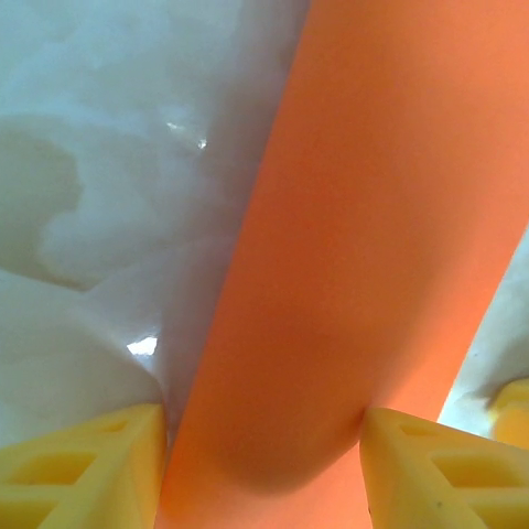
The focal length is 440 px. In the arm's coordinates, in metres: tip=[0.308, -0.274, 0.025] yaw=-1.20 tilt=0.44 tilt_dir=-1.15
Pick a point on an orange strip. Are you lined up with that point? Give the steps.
Orange strip: pixel (430, 118)
Where the gripper would land: (257, 415)
Error right in the image ≈ 0.038 m
Error up in the image ≈ 0.061 m
Image right, in the arm's axes = (cos(yaw), sin(yaw)) = (cos(-1.20), sin(-1.20)) = (0.362, -0.932)
Image up, in the arm's axes = (-sin(yaw), cos(yaw)) = (0.932, 0.362)
Move = error right × image right + error up × image up = 0.038 × (0.362, -0.932) + 0.061 × (0.932, 0.362) = (0.071, -0.013) m
Goal = tip + move = (0.308, -0.274) + (0.071, -0.013) = (0.379, -0.287) m
Length of the move = √(0.071² + (-0.013)²) = 0.072 m
Lined up (within 0.02 m)? 0.072 ≥ 0.02, so no
